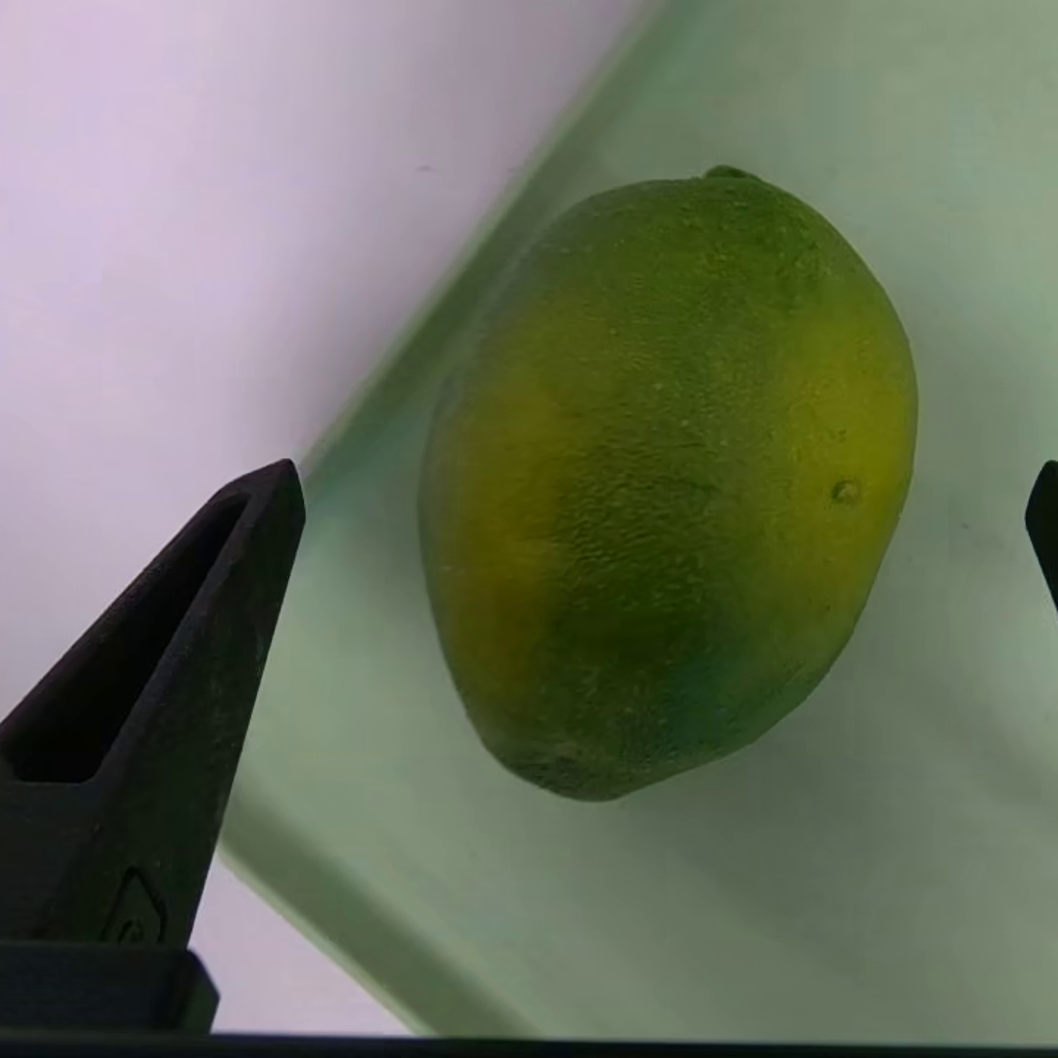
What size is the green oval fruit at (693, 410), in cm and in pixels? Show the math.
True size ≈ 7.9 cm
Endpoints: (530, 780), (789, 195)
Size in the image = √((789 − 530)² + (780 − 195)²) = 640 px
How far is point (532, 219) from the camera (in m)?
0.170
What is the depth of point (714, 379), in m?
0.104
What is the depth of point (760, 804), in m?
0.165
